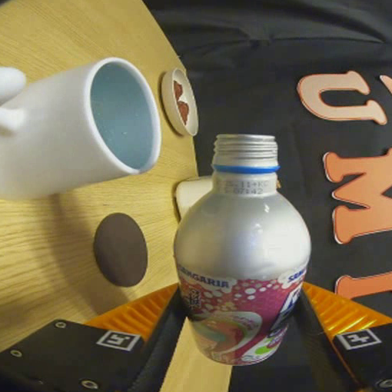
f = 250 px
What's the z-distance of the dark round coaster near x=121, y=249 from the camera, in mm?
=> 250 mm.
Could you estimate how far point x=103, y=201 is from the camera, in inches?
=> 9.3 in.
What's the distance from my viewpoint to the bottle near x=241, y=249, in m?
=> 0.094 m.
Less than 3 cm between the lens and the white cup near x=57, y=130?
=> No.
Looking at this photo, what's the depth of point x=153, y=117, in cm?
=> 13.9 cm.
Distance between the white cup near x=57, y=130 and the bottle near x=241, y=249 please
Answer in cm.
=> 8.7 cm.
